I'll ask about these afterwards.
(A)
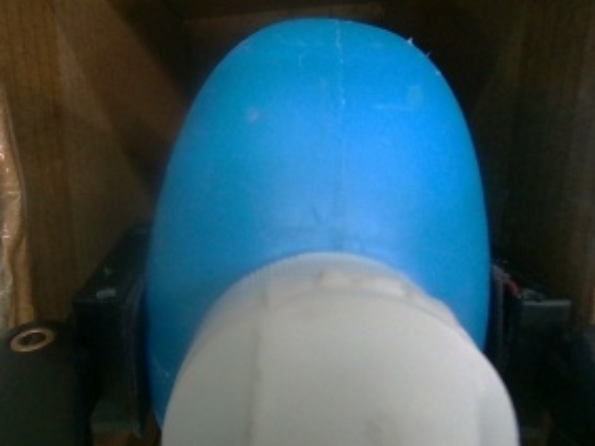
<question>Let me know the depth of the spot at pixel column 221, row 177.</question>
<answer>73mm.</answer>
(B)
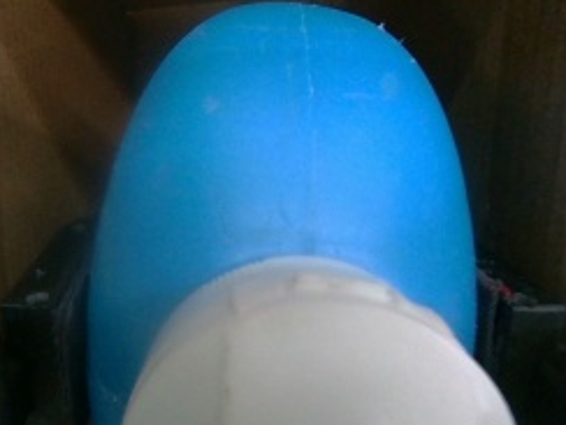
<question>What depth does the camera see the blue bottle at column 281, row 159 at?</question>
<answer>71mm.</answer>
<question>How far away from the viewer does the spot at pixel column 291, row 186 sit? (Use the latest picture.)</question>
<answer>70mm.</answer>
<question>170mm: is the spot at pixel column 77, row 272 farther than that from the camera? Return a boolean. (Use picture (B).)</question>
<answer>False</answer>
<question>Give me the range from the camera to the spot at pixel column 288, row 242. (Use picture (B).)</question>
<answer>69mm.</answer>
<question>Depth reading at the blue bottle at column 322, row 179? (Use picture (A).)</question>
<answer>72mm.</answer>
